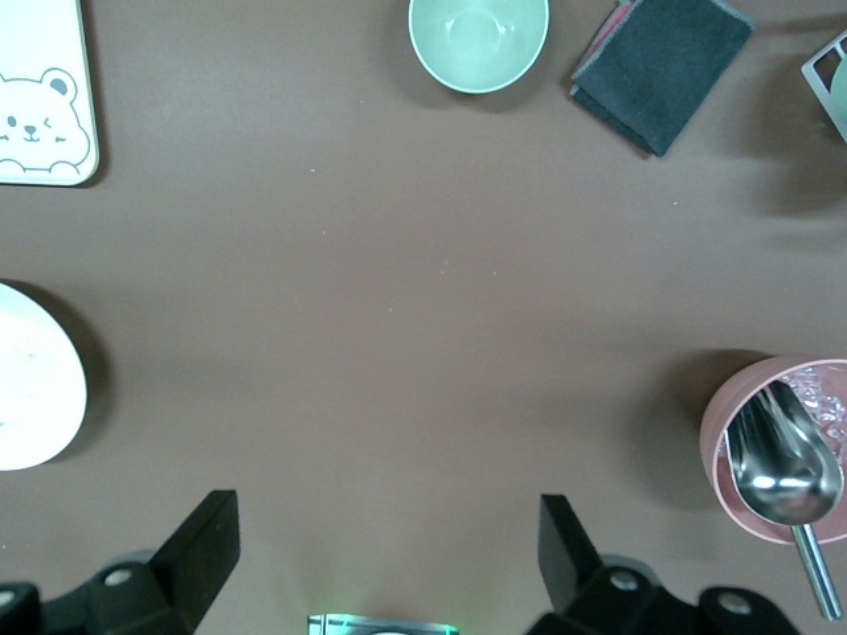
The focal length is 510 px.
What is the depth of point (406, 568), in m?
0.629
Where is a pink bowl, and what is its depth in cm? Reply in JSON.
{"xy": [757, 376], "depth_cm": 48.3}
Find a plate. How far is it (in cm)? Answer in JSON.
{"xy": [43, 376], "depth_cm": 57.5}
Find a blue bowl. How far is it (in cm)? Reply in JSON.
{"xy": [474, 45], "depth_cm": 47.2}
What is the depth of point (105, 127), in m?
0.510
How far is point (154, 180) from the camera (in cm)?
52.2
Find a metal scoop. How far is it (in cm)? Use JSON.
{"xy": [786, 470], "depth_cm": 50.5}
